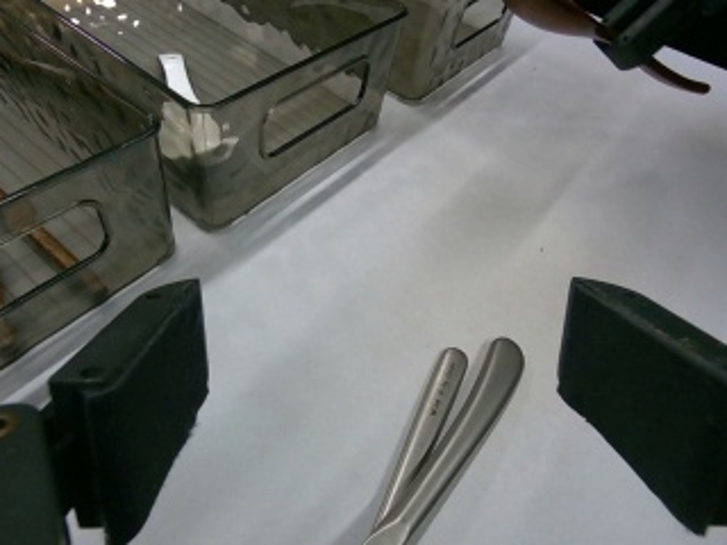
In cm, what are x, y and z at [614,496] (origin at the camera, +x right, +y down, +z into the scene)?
(10.4, 9.3, 20.7)

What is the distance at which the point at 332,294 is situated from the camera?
9.64 inches

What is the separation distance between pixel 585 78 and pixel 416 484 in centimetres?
38.1

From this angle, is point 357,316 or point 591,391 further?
point 357,316

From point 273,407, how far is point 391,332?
0.066 meters

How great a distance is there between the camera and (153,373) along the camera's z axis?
74mm

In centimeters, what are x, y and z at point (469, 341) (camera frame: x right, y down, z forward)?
(5.1, 3.4, 24.2)

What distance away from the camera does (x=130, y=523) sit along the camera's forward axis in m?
0.070

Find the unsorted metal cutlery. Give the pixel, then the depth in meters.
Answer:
(448, 439), 0.207 meters

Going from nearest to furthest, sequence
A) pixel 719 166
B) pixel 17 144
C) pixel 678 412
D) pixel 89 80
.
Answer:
pixel 678 412 → pixel 89 80 → pixel 17 144 → pixel 719 166

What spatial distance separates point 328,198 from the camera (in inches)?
11.22

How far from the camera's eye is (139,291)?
22.6 cm

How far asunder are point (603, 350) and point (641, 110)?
0.401 meters

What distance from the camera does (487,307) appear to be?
25.7 cm

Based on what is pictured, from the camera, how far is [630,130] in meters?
0.388

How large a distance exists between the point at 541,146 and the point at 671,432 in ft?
1.021

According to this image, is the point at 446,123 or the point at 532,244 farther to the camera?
the point at 446,123

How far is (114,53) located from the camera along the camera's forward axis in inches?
8.18
